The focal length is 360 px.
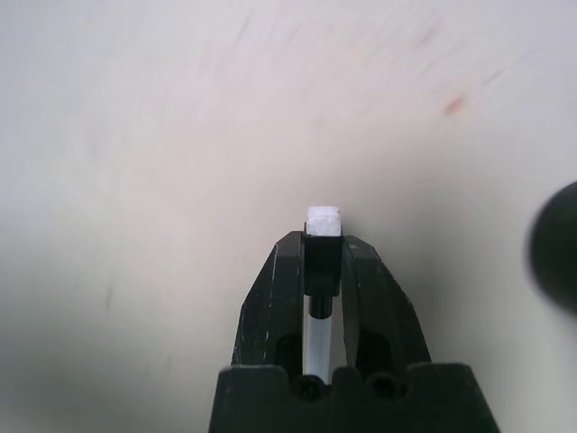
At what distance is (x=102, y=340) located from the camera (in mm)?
154

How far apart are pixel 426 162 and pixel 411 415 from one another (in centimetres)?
10.6

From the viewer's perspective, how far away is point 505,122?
13.8 centimetres

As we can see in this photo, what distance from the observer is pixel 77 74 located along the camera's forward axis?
5.46 inches

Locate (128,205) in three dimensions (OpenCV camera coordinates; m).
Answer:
(-0.063, -0.003, 0.145)

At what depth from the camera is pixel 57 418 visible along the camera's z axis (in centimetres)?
16.0

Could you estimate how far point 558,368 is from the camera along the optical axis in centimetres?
15.1

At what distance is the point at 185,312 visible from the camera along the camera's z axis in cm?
15.1

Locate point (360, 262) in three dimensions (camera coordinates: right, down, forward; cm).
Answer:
(2.2, 1.4, 10.3)

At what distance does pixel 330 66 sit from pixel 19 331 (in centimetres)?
17.2

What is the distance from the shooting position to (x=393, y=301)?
3.51 inches

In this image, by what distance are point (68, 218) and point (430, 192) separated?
0.15m

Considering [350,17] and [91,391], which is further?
[91,391]

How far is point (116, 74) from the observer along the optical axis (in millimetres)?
138

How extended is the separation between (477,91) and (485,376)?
4.70 inches
